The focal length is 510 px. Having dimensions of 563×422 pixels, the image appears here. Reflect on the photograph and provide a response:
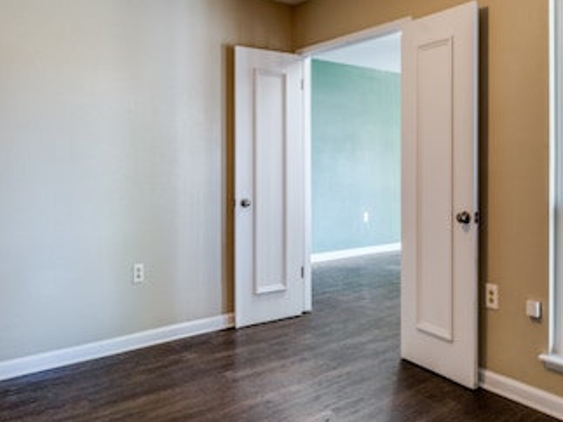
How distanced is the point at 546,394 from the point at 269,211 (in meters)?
2.22

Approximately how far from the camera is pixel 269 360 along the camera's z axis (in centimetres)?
324

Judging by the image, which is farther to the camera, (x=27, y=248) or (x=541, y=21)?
(x=27, y=248)

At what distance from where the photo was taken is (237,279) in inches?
151

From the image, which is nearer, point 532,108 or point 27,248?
point 532,108

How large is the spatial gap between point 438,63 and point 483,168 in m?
0.64

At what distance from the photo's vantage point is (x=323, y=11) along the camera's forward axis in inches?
151

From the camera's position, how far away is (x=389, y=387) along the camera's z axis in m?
2.79

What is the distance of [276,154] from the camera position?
3.93m

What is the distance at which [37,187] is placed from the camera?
3137 mm

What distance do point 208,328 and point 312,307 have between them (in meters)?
0.97

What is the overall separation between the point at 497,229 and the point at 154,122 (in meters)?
2.31

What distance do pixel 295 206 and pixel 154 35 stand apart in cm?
161

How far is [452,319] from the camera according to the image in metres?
2.81

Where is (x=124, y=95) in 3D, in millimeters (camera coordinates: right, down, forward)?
(-1013, -766, 3395)

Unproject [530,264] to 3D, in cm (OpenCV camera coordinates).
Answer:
(126, 26, 248)

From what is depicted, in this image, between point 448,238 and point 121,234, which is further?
point 121,234

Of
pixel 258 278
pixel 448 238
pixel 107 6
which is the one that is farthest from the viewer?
pixel 258 278

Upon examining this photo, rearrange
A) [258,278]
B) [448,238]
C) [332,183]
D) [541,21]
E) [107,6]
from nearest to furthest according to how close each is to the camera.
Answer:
[541,21] → [448,238] → [107,6] → [258,278] → [332,183]

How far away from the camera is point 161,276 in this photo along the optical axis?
3.62m

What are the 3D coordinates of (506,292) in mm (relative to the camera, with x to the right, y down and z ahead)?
(1188, 422, 2607)

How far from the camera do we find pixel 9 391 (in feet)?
9.64

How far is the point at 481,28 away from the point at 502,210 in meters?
0.98
